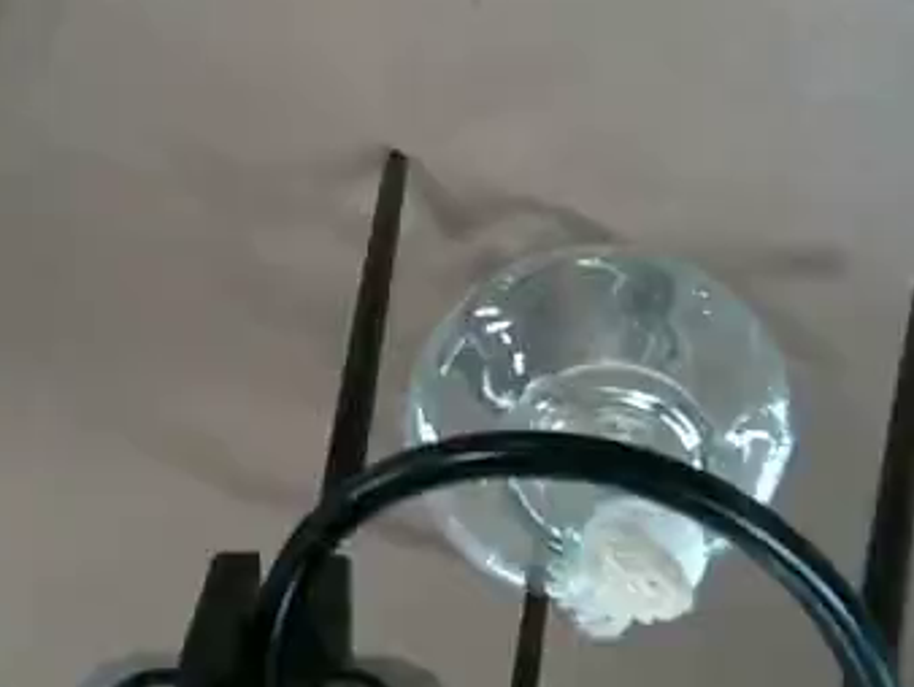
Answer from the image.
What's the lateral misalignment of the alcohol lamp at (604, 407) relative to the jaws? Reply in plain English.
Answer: The horizontal offset in the image from the tool tip to the alcohol lamp at (604, 407) is 0.060m to the right.
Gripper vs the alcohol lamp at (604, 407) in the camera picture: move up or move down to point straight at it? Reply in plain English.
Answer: For the jaws to point directly at the alcohol lamp at (604, 407), the camera frame direction is up.
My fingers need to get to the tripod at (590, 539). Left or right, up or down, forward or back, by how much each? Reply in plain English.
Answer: Your fingertips get to the tripod at (590, 539) if you move the hand 0.045m to the right, 0.012m up and 0.001m back.
